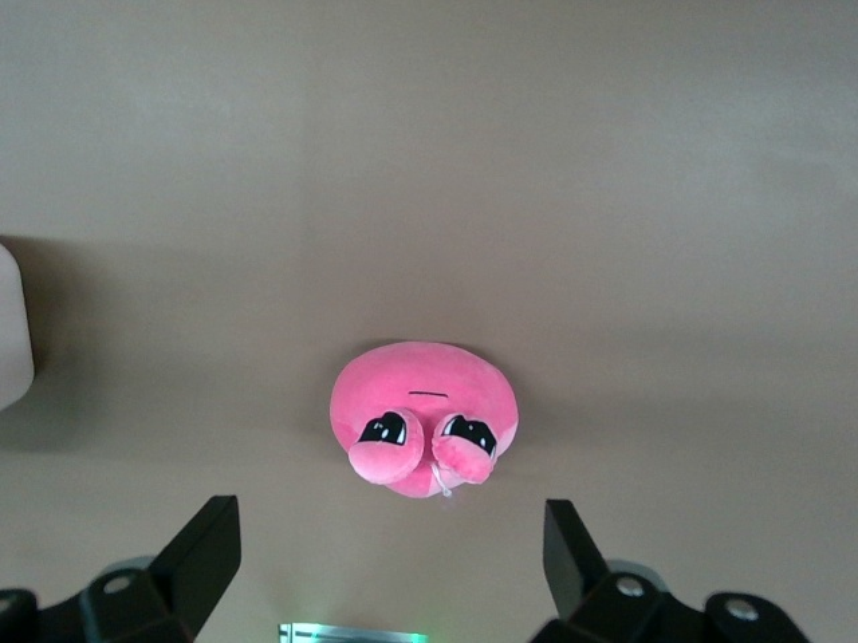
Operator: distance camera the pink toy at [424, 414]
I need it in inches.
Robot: 17.2
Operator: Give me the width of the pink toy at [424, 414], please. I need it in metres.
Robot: 0.183
